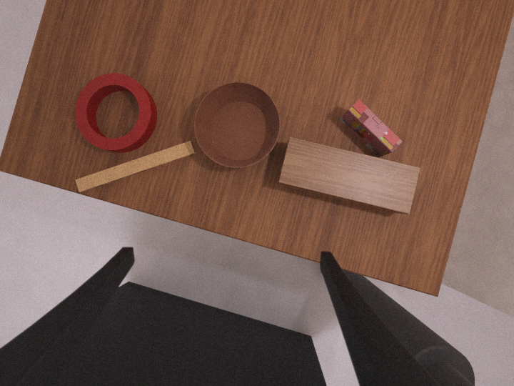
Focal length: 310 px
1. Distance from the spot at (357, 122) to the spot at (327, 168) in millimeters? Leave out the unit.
73
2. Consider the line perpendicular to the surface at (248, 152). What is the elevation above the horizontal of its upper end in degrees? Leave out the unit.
90
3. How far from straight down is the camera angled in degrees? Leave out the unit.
3
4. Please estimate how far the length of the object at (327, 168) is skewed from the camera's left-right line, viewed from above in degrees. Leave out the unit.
14
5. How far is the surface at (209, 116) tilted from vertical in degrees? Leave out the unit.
28
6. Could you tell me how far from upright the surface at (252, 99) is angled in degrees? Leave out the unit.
27
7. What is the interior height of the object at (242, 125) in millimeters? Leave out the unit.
36
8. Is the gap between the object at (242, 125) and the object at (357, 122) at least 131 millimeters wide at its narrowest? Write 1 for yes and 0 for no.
0
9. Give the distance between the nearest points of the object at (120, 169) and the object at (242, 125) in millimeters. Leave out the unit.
25
